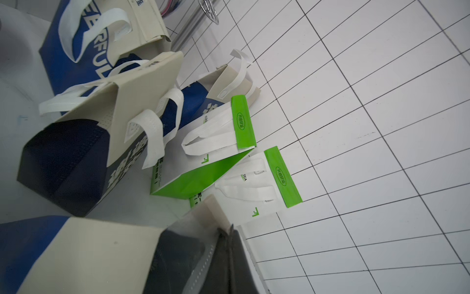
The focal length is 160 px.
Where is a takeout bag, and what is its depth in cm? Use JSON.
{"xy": [216, 140], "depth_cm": 29.2}
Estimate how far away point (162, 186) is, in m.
0.349
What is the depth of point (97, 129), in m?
0.187
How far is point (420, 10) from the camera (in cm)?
33.2
